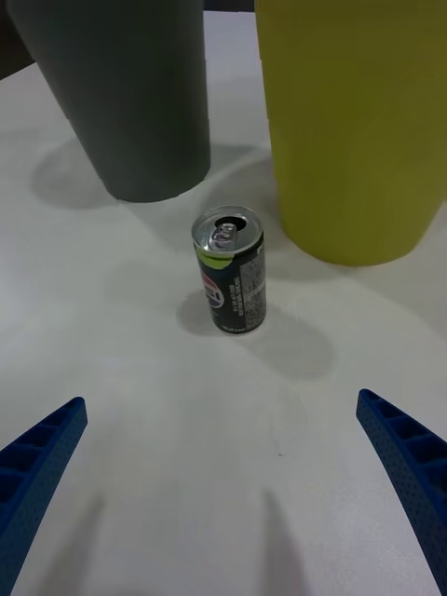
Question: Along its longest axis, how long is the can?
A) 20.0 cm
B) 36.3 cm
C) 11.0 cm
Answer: C

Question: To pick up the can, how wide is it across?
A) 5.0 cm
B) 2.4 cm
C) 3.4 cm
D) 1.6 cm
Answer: A

